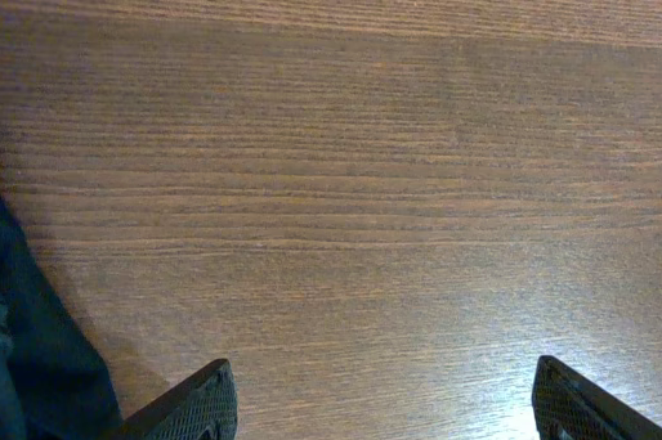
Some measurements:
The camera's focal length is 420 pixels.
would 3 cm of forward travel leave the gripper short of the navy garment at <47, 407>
Yes.
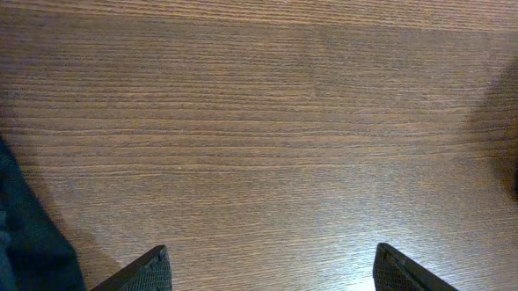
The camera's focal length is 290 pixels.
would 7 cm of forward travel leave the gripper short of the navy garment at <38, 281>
No.
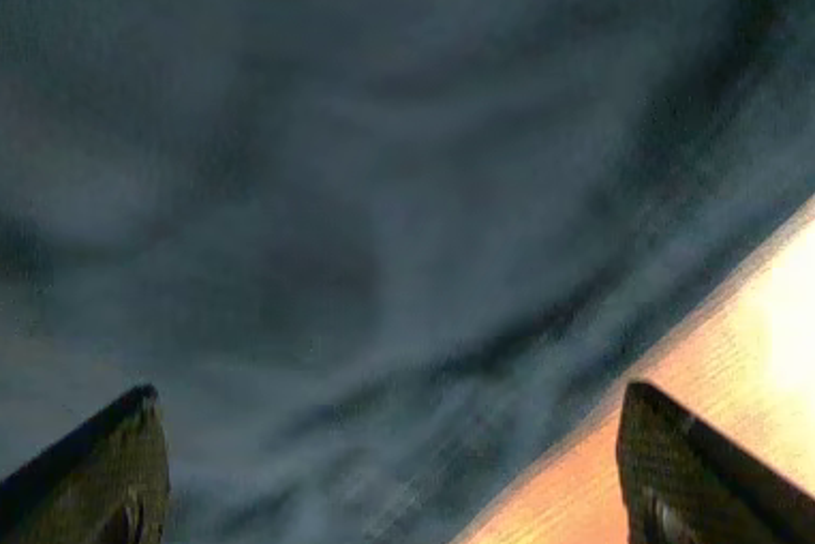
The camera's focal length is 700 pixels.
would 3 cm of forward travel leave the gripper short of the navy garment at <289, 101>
Yes.
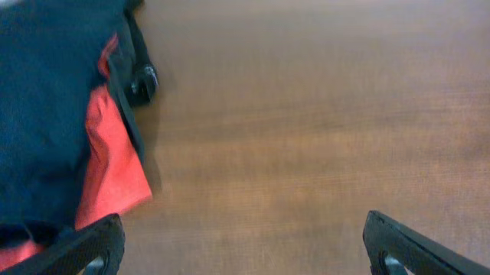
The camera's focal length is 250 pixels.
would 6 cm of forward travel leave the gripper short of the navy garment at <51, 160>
Yes.
